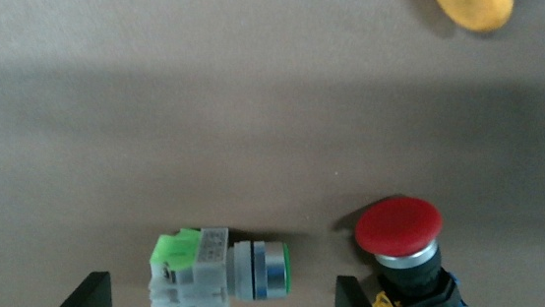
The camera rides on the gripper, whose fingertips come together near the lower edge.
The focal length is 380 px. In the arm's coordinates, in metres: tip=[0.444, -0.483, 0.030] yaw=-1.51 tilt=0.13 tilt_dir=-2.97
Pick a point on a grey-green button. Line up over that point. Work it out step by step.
Grey-green button: pixel (215, 273)
Spot straight below the gripper: (224, 294)
Offset right in the image ≈ -0.003 m
Offset up in the image ≈ 0.009 m
Image right, in the arm's axes = (cos(yaw), sin(yaw)) = (cos(-1.51), sin(-1.51)) = (0.061, -0.998)
Image up, in the arm's axes = (-sin(yaw), cos(yaw)) = (0.998, 0.061)
Move = offset right × image right + offset up × image up = -0.003 × (0.061, -0.998) + 0.009 × (0.998, 0.061) = (0.009, 0.004) m
New position = tip + move = (0.444, -0.483) + (0.009, 0.004) = (0.453, -0.479) m
Distance to move = √(0.009² + 0.004²) = 0.010 m
Lined up to begin with (within 0.02 m)? 0.010 < 0.02, so yes
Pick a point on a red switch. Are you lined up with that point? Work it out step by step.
Red switch: pixel (402, 243)
Spot straight below the gripper: (224, 294)
Offset right in the image ≈ 0.079 m
Offset up in the image ≈ 0.019 m
Image right, in the arm's axes = (cos(yaw), sin(yaw)) = (cos(-1.51), sin(-1.51)) = (0.061, -0.998)
Image up, in the arm's axes = (-sin(yaw), cos(yaw)) = (0.998, 0.061)
Move = offset right × image right + offset up × image up = 0.079 × (0.061, -0.998) + 0.019 × (0.998, 0.061) = (0.024, -0.078) m
New position = tip + move = (0.444, -0.483) + (0.024, -0.078) = (0.468, -0.561) m
Distance to move = √(0.024² + (-0.078)²) = 0.082 m
Lined up (within 0.02 m)? 0.082 ≥ 0.02, so no
